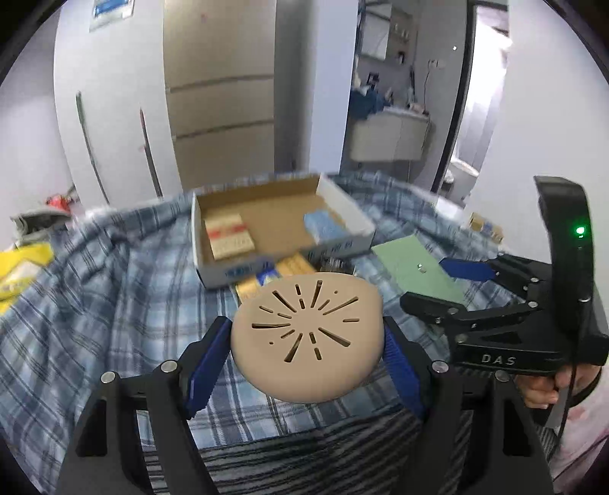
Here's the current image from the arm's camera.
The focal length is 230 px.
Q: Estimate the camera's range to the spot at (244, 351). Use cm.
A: Depth: 9.3 centimeters.
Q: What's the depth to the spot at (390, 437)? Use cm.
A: 14.1 centimeters from the camera.
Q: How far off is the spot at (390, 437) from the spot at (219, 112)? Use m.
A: Close to 1.214 meters.
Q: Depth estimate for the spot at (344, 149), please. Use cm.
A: It's roughly 150.7 centimeters from the lens.
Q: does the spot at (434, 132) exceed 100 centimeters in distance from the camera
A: yes
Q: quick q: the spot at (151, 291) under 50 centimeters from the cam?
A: yes
